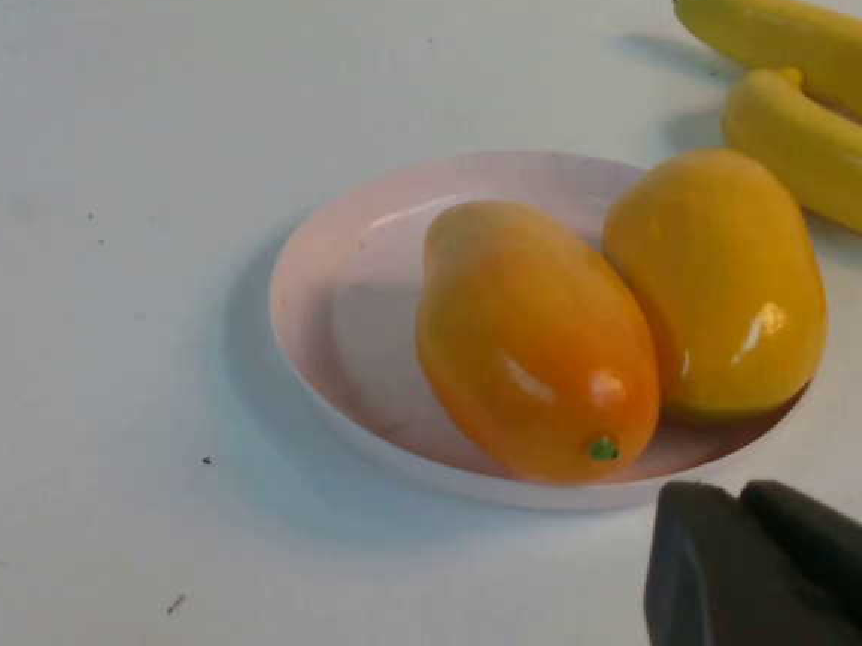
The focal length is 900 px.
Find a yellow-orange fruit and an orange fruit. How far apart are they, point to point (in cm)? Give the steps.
Yellow-orange fruit: pixel (722, 282), depth ≈ 26.0 cm
Orange fruit: pixel (533, 339), depth ≈ 23.3 cm
Gap in the image plane ≈ 6.1 cm
Depth gap = 26.0 − 23.3 = 2.7 cm
Straight-line distance = √(gap in the image plane² + depth gap²) = √(6.1² + 2.7²) = 6.7 cm
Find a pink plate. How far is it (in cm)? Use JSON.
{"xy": [309, 272], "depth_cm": 33.7}
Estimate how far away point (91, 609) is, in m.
0.242
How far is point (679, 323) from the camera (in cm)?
26.0
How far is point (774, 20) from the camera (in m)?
0.448
